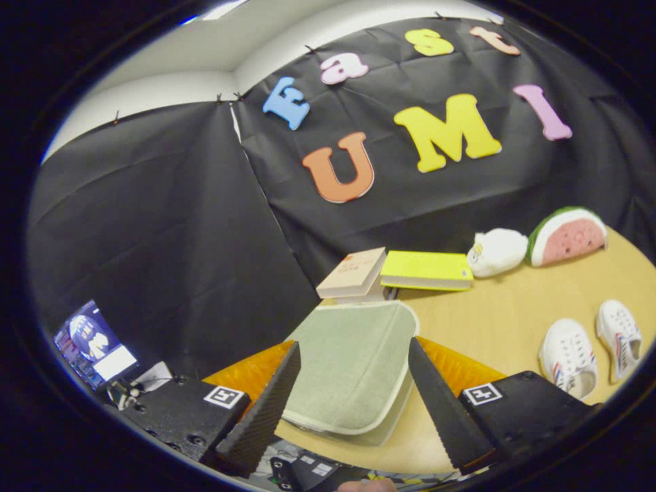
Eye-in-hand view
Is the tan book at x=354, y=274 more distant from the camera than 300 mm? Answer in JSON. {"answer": true}
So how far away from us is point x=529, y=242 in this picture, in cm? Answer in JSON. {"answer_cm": 42.7}
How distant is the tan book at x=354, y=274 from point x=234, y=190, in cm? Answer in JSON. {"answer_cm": 77.4}
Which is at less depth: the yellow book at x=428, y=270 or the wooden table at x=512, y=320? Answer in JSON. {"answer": "wooden table"}
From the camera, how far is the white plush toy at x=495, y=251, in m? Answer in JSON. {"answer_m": 0.457}
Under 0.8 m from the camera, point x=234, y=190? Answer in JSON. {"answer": false}
